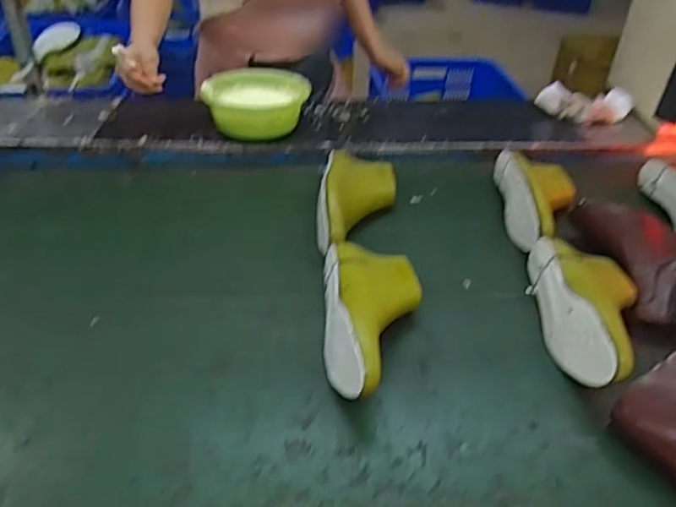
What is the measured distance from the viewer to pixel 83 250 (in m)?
0.857

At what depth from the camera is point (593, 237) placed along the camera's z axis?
86.6 centimetres

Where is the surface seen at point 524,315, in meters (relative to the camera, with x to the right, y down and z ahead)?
(0.246, 0.082, 0.783)

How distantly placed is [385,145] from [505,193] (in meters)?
0.242

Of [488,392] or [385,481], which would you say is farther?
[488,392]

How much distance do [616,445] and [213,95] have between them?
85.6cm

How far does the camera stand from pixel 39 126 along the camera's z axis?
3.580ft

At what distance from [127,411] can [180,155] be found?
539mm

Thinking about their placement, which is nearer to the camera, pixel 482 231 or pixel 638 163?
pixel 482 231

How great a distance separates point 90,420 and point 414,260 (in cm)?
47.4

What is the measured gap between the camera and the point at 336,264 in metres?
0.768

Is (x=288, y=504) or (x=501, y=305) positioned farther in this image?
(x=501, y=305)

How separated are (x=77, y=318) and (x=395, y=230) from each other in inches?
18.40

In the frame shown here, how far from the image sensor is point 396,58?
146.5 cm

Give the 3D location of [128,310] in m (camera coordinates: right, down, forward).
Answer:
(-0.267, 0.073, 0.756)

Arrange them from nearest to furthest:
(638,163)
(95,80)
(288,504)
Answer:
(288,504), (638,163), (95,80)

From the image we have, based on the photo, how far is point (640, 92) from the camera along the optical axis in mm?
1250

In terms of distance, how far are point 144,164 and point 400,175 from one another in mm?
445

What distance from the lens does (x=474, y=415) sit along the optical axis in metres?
0.647

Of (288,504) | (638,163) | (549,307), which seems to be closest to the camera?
(288,504)

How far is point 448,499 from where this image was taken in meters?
0.567

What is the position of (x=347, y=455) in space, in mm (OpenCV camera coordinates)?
(10, 205, 602)

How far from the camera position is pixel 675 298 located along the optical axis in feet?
2.480
